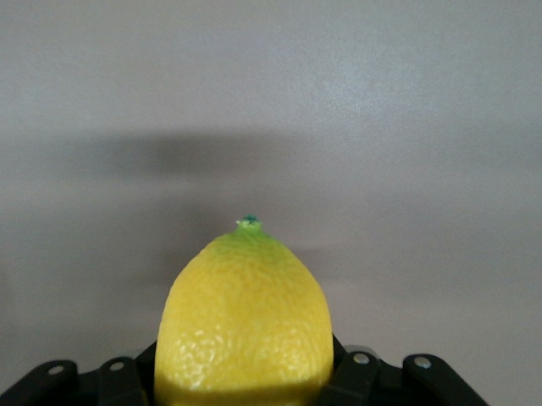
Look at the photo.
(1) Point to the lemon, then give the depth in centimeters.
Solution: (246, 325), 9.1 centimeters
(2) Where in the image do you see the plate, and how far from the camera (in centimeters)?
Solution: no plate in this image
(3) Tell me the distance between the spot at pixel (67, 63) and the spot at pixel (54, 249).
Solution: 13.7 centimeters
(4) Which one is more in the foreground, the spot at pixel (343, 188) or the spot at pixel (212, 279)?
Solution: the spot at pixel (212, 279)
